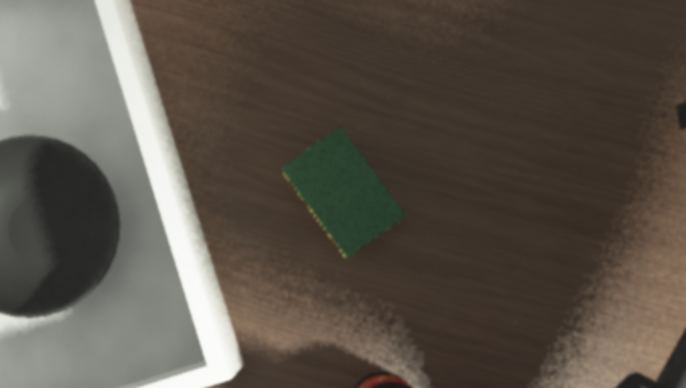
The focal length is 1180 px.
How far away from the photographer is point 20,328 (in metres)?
1.043

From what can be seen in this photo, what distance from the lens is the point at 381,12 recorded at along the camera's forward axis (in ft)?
3.540

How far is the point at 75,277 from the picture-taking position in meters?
1.036

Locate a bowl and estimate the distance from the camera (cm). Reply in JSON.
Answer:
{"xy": [29, 227], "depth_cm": 104.7}

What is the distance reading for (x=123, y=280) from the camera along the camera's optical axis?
41.33 inches

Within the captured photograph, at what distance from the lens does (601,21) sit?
1.083 meters

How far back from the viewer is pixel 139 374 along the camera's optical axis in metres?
1.043

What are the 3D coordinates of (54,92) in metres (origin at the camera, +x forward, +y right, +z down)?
(1.062, -0.264, -0.093)

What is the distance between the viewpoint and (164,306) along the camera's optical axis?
1049 mm

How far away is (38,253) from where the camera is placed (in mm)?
1046

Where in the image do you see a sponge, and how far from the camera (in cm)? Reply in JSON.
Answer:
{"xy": [343, 193], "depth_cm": 102.8}
